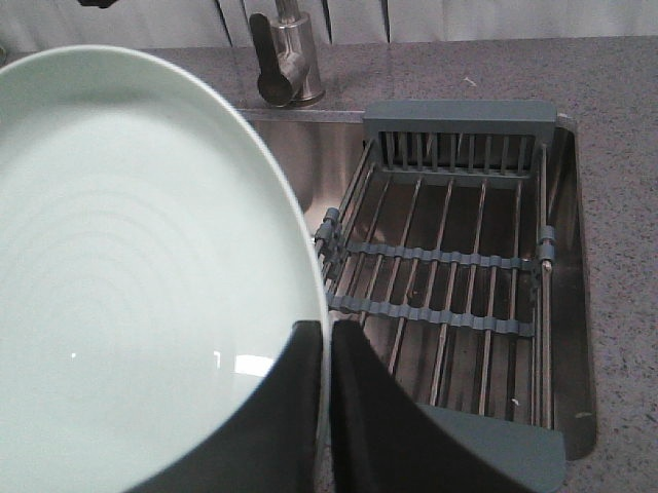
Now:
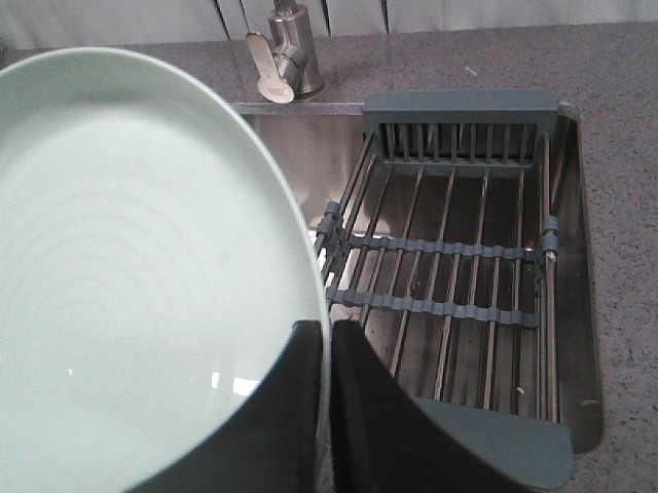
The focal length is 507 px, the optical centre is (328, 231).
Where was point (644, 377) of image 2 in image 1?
[637, 386]
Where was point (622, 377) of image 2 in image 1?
[616, 385]
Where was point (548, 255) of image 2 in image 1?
[544, 264]
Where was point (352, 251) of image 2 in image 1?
[349, 257]
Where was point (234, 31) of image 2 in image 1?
[237, 37]
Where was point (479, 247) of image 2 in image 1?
[476, 256]
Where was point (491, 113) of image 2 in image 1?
[490, 123]
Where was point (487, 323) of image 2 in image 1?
[483, 331]
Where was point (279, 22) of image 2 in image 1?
[281, 29]
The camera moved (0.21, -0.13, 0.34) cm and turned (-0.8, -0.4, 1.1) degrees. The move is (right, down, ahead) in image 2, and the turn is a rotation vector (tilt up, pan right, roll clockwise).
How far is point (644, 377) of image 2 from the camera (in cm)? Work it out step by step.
Same point in image 1: (637, 386)
Lens distortion: small
Without the rotation = (637, 386) rotated by (0.8, 0.4, -1.1) degrees = (643, 373)
Disparity in y = 373 − 377 = -4 px, too small to triangulate
Depth ≈ 28.7 cm
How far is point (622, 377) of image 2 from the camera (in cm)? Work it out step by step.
Same point in image 1: (616, 385)
Lens distortion: small
Without the rotation = (616, 385) rotated by (0.8, 0.4, -1.1) degrees = (622, 372)
Disparity in y = 372 − 377 = -5 px, too small to triangulate
Depth ≈ 29.0 cm
